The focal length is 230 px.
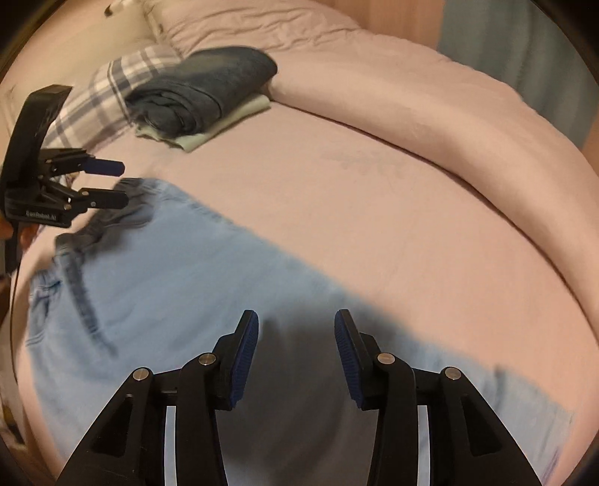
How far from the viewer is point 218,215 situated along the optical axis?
0.661 ft

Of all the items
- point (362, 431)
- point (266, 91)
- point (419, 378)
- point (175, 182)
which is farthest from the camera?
point (266, 91)

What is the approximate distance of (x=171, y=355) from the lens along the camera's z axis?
131mm

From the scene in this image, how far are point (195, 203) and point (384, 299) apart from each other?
19.2 centimetres

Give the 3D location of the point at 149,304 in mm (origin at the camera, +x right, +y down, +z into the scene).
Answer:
(-118, 40, 151)

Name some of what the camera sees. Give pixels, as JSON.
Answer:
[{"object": "rolled pink duvet", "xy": [411, 86]}, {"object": "plaid pillow", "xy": [97, 97]}]

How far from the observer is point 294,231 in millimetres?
194

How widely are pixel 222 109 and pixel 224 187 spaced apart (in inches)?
5.68

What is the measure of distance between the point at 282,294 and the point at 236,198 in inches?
4.51

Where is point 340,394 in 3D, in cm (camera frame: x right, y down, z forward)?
(2.5, 8.7, 12.1)

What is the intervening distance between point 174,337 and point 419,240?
21.7cm

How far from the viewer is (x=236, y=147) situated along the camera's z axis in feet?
0.905

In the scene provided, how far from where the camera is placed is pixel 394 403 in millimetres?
53

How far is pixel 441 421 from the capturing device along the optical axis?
0.157 ft

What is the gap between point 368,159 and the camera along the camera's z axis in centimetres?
25.9

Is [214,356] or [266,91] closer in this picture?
[214,356]

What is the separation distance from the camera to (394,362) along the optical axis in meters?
0.073

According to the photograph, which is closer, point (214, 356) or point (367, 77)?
point (214, 356)
